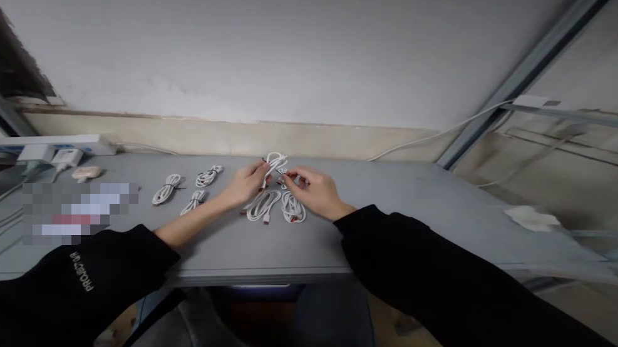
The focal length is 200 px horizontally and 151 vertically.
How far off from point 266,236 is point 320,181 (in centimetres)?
13.9

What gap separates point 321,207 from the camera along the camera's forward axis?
0.307 m

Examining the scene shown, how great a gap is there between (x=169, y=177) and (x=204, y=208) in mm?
205

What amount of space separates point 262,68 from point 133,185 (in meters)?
0.421

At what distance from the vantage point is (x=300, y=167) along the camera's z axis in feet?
1.046

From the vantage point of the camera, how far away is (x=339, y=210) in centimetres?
30.6

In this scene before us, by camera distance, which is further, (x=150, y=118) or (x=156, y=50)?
(x=150, y=118)

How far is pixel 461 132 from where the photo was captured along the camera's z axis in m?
0.623

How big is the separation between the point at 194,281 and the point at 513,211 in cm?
61.8

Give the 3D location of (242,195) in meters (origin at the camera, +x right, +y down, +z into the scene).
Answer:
(-0.092, 0.040, 0.260)

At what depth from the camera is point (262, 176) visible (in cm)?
29.5

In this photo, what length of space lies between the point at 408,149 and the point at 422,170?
93mm

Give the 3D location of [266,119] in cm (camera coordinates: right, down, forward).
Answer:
(-11.0, -18.1, 49.0)

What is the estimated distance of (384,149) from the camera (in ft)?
2.060

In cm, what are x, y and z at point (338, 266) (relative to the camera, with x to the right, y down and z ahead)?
(3.8, 16.7, 27.7)

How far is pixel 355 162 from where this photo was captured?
0.645 meters

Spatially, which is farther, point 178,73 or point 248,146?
point 248,146

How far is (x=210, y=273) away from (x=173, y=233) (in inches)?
3.36

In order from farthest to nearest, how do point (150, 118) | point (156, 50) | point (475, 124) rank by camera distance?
1. point (475, 124)
2. point (150, 118)
3. point (156, 50)

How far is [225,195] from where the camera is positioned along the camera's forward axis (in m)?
0.249

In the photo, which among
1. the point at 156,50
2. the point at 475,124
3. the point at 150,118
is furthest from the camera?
the point at 475,124

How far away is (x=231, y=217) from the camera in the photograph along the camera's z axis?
1.027 feet
